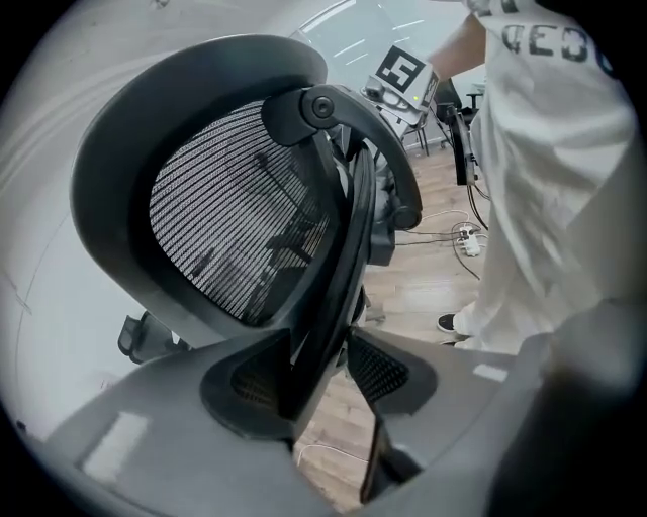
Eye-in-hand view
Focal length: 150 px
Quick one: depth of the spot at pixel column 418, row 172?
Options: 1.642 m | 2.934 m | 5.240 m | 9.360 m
1.642 m

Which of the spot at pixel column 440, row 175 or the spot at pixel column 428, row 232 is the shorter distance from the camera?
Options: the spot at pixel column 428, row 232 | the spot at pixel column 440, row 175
the spot at pixel column 428, row 232

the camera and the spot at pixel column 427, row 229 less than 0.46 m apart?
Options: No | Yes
No

